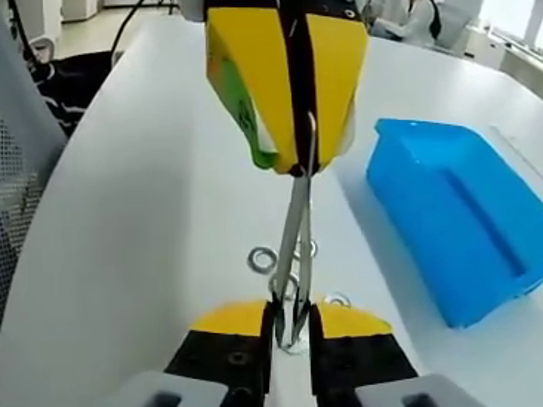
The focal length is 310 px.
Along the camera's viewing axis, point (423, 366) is fourteen centimetres out.
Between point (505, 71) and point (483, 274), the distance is three hundred twenty-six centimetres.
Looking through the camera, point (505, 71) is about two hundred twenty-two centimetres away.
